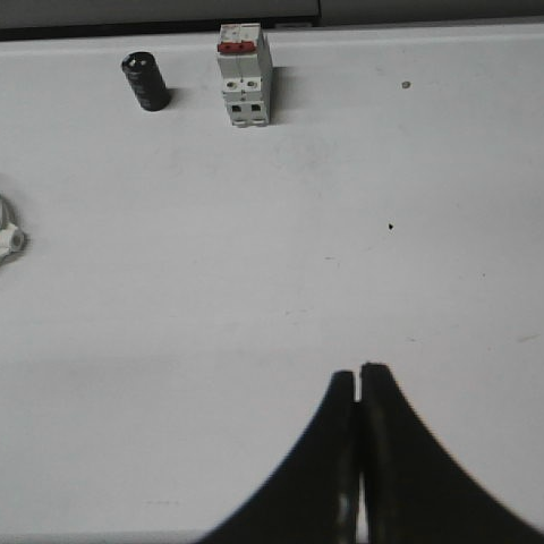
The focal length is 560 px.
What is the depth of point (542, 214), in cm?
46.2
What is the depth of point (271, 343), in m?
0.410
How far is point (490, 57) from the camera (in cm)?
56.5
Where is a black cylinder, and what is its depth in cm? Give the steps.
Location: (141, 70)
Edge pixels: (133, 88), (160, 74)
Size in pixels = sqrt((160 - 133)**2 + (88 - 74)**2) = 30 px
Real size ~ 2.7 cm
Distance from the camera = focal length * real size / size in pixels = 560 * 2.7 / 30 = 50.4 cm
